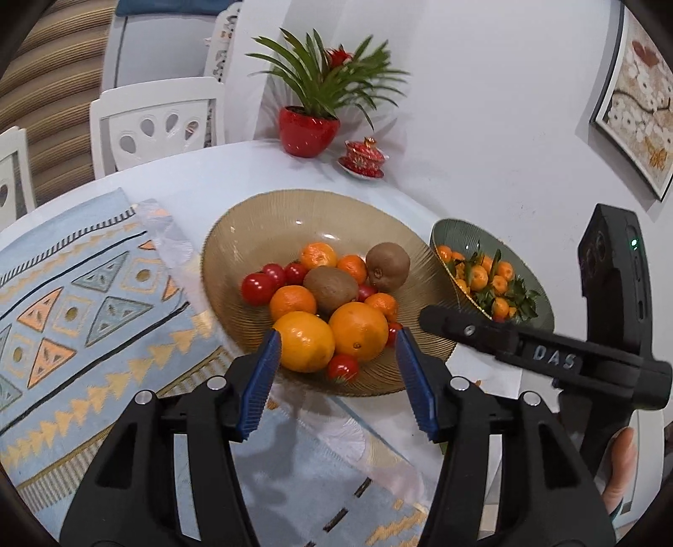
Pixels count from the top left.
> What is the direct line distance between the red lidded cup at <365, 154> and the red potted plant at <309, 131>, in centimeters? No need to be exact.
14 centimeters.
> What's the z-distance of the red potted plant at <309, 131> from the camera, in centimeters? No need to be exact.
53 centimeters.
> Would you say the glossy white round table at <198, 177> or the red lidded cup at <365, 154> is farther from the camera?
The red lidded cup.
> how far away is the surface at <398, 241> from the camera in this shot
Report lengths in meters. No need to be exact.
0.35 meters.
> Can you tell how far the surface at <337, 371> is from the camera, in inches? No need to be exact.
8 inches.
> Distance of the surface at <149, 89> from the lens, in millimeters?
362 millimeters.
